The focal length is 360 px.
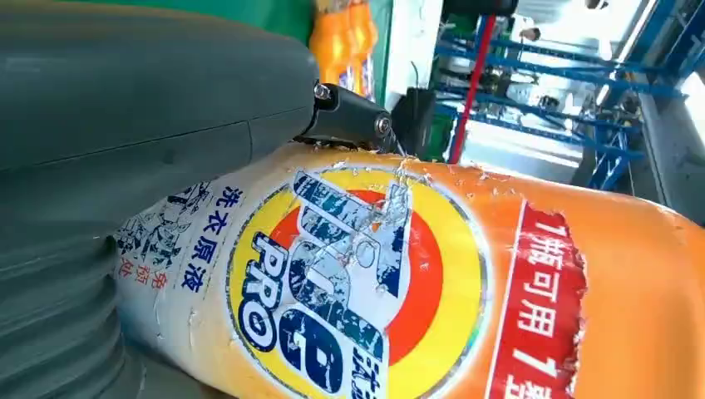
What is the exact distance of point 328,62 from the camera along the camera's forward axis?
0.58 metres

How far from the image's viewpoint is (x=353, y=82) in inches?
25.79
